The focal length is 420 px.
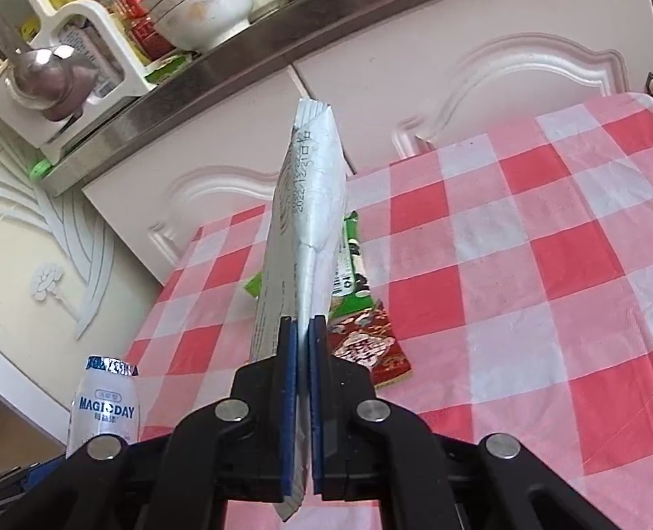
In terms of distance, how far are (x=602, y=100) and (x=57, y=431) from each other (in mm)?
815

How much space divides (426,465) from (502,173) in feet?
1.069

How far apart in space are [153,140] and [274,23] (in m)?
0.238

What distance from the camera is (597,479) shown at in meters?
0.147

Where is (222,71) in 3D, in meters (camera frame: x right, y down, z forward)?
(-0.108, -0.201, 0.387)

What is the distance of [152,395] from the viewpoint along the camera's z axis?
35.7cm

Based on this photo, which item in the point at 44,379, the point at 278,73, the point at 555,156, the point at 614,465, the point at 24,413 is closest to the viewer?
the point at 614,465

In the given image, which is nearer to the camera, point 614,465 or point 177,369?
point 614,465

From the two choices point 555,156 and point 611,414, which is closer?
point 611,414

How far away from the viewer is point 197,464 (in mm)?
65

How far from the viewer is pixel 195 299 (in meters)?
0.444

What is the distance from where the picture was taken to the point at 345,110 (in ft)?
1.401

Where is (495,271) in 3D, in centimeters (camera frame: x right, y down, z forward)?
(11.7, 0.6, 27.2)

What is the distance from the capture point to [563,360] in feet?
0.661

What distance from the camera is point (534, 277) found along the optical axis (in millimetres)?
250

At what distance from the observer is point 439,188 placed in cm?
36.9

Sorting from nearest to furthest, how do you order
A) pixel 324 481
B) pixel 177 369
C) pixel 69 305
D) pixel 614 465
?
pixel 324 481 < pixel 614 465 < pixel 177 369 < pixel 69 305

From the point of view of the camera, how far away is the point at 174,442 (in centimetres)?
7.1

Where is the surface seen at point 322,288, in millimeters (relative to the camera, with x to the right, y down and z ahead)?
(-1, 7, 127)

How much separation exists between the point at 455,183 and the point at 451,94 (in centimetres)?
10.9

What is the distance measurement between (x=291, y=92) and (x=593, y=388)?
15.54 inches

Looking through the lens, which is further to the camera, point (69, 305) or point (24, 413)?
point (69, 305)

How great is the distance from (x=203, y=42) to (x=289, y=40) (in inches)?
4.86
